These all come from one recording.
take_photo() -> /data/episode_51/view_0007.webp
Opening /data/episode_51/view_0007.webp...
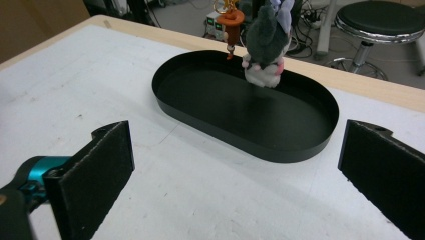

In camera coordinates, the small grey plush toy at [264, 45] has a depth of 275 mm.
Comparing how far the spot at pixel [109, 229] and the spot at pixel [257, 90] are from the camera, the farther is the spot at pixel [257, 90].
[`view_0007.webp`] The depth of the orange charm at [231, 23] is 289 mm.
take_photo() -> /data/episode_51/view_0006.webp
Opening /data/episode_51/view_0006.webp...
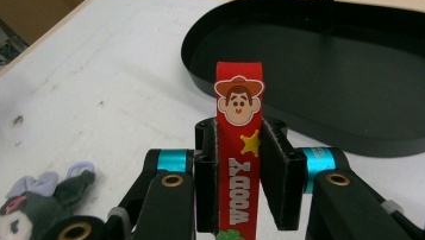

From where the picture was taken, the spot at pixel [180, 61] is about 357 mm away.
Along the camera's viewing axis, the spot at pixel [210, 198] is 72 mm out.
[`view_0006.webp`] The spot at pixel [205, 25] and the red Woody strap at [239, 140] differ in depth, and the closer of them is the red Woody strap at [239, 140].
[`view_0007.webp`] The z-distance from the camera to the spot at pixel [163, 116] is 352 mm.
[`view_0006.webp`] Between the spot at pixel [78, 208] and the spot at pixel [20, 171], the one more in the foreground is the spot at pixel [78, 208].
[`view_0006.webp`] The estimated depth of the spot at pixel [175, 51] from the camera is 373 mm.
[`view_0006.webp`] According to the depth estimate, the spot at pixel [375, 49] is 271 mm from the camera.
